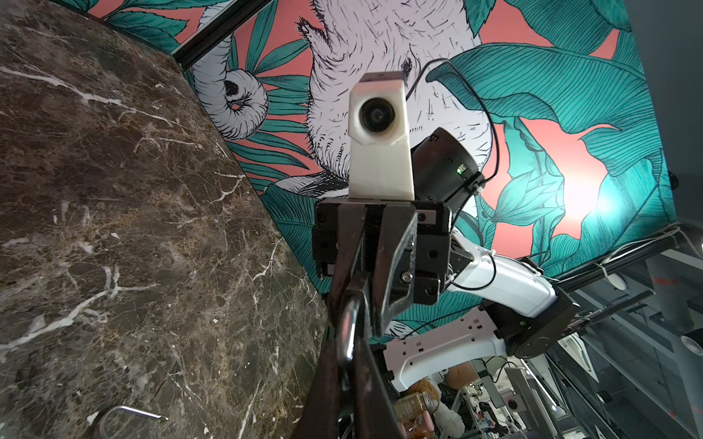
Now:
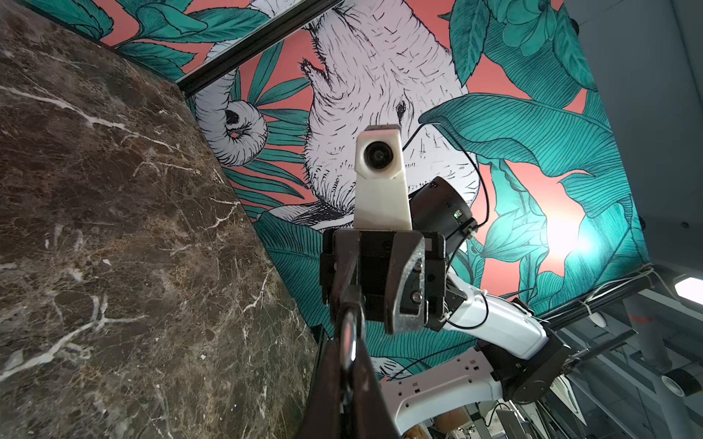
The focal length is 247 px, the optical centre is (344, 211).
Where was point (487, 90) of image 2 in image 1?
[503, 39]
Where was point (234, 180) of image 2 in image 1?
[238, 153]
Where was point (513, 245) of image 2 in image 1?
[526, 208]
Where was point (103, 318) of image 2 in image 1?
[117, 287]
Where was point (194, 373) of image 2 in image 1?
[208, 335]
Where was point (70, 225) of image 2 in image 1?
[76, 201]
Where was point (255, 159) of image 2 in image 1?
[258, 131]
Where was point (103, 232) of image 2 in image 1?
[109, 208]
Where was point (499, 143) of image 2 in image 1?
[514, 99]
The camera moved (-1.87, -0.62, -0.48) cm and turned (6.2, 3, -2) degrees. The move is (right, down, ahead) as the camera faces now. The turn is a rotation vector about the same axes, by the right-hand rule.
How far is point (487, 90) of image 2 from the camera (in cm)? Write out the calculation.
Same point in image 1: (503, 39)
Lens distortion: small, but non-square pixels can throw off triangulation
Depth ≈ 64.7 cm
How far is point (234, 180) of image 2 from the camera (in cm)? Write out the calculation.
Same point in image 1: (238, 153)
Lens distortion: small
Corrected for the turn = (238, 153) rotated by (-6.2, -3, 2) degrees = (226, 176)
Disparity in x = 226 - 234 = -8 px, too small to triangulate
Depth ≈ 70.1 cm
